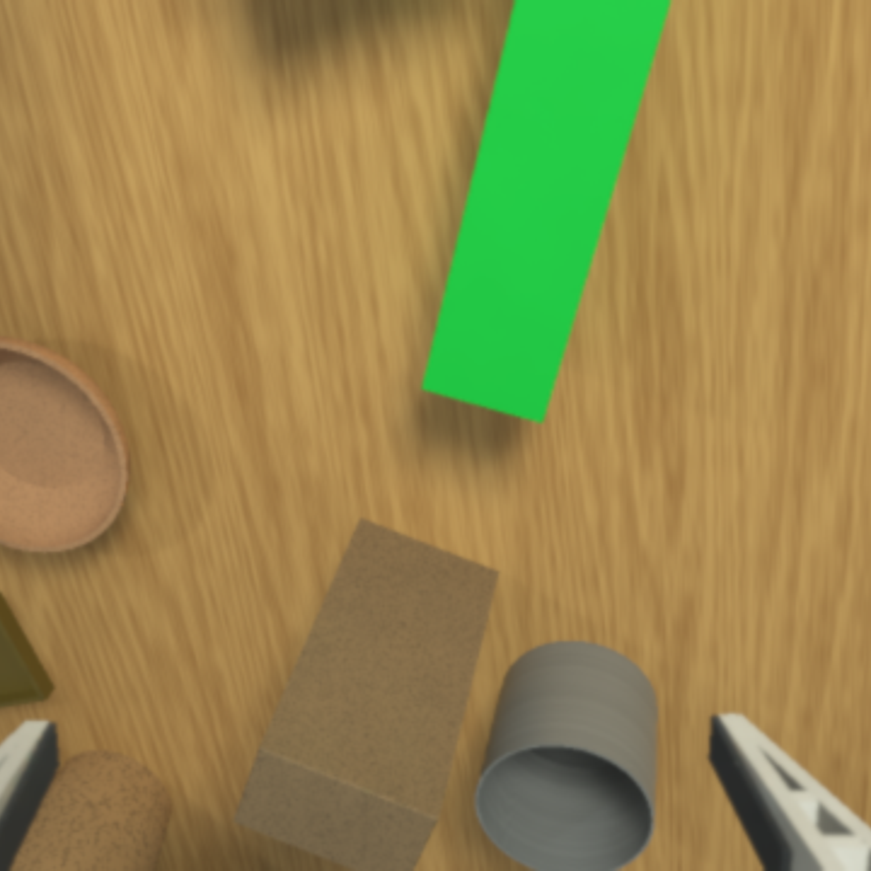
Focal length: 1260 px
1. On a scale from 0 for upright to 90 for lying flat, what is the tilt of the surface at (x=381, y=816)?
90°.
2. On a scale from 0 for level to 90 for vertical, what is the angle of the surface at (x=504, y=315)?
0°.
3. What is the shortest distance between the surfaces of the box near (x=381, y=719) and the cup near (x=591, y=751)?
0.026m.
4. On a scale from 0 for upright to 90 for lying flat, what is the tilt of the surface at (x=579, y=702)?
1°.
